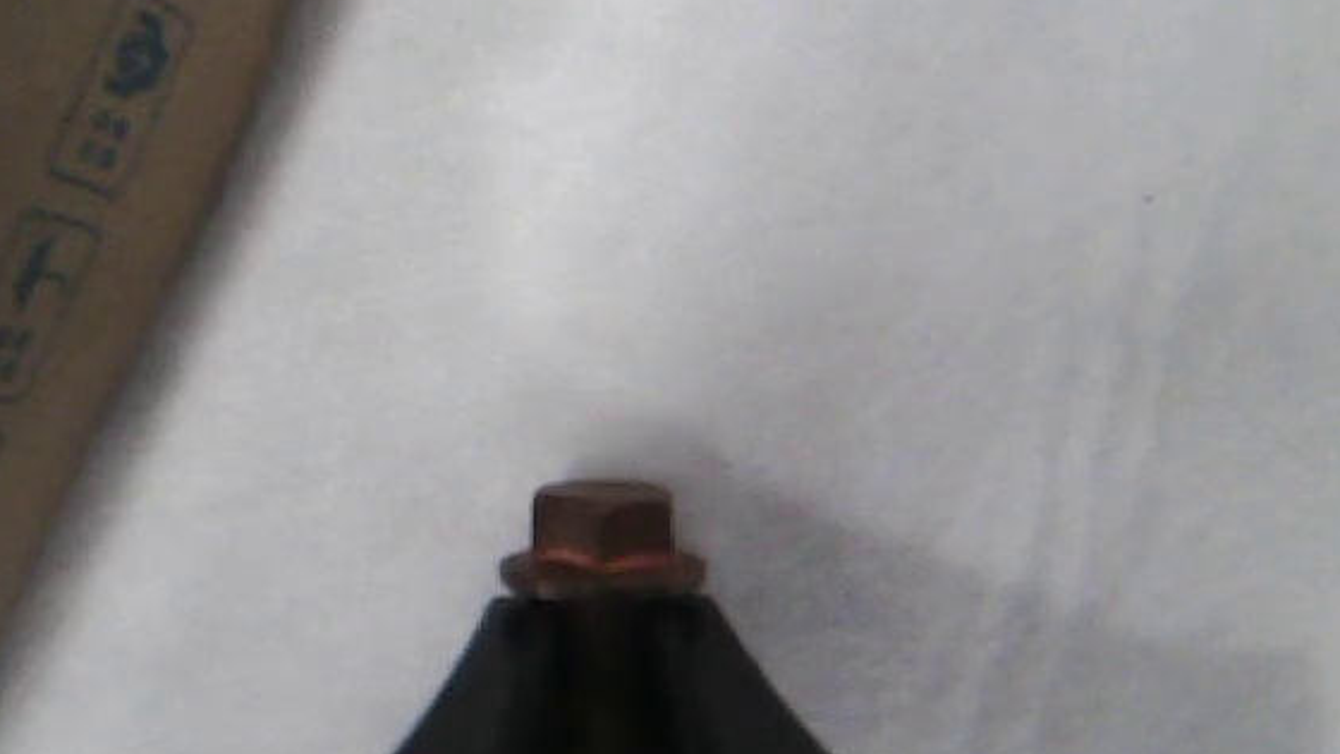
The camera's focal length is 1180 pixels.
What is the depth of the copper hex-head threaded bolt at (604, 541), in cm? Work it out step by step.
True size ≈ 1.1 cm
Endpoints: (604, 482), (604, 592)
Apparent size = 592 - 482 = 110 px
Distance from the camera = focal length × true size / apparent size = 1180 × 1.1 / 110 = 11.8 cm
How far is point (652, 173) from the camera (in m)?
0.119
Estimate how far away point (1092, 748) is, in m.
0.116
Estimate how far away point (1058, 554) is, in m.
0.114
